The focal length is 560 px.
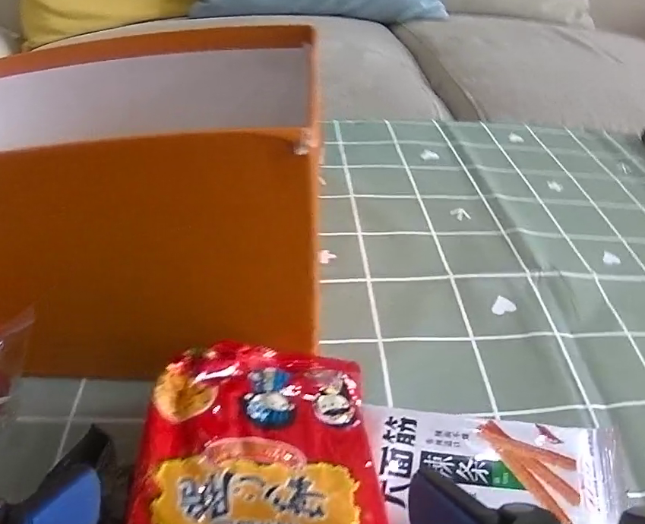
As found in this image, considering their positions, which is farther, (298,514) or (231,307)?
(231,307)

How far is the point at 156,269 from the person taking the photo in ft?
0.69

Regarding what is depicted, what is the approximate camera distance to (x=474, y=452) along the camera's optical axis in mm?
204

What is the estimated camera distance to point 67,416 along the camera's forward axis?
0.23m

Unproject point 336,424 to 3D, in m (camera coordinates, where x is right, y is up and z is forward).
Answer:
(0.005, -0.054, 0.187)

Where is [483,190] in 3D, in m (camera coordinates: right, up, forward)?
(0.118, 0.054, 0.405)

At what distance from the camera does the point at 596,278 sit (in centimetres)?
31.9

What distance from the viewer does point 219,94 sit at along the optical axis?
1.247 feet

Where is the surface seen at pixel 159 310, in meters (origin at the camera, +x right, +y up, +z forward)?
(-0.065, -0.019, 0.222)

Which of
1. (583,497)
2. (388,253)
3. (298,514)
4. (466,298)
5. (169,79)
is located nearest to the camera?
(298,514)

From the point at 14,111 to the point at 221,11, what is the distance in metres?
0.63

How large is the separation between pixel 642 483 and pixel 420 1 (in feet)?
2.89

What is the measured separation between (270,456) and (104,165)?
0.11 meters

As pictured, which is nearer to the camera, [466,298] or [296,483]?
[296,483]

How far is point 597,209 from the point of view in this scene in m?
0.39

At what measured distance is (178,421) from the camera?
17.7cm

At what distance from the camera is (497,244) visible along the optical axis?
34.5 centimetres

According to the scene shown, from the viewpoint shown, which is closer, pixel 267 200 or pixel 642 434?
pixel 267 200

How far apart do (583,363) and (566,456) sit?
0.07 metres

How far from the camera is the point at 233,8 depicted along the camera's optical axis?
2.990 ft

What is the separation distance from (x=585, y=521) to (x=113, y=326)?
203 mm

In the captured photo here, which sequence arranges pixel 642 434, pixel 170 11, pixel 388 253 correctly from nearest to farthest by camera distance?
pixel 642 434
pixel 388 253
pixel 170 11

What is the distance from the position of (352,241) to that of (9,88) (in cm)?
27.7
